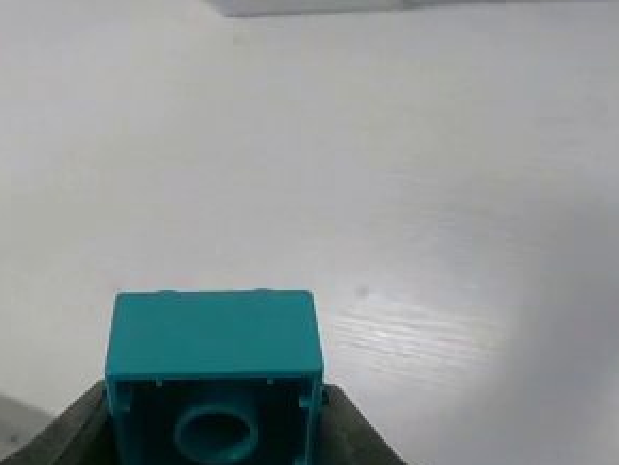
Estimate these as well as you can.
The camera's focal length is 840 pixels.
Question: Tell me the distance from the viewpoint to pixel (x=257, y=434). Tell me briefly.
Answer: In this image, the depth of pixel (x=257, y=434) is roughly 13.4 centimetres.

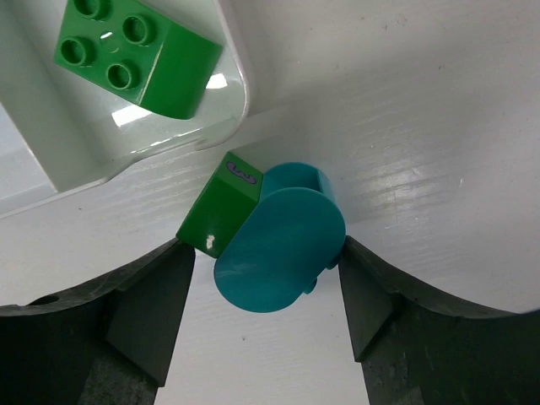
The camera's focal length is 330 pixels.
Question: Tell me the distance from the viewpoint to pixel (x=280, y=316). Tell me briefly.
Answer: In this image, the depth of pixel (x=280, y=316) is roughly 18.5 centimetres.

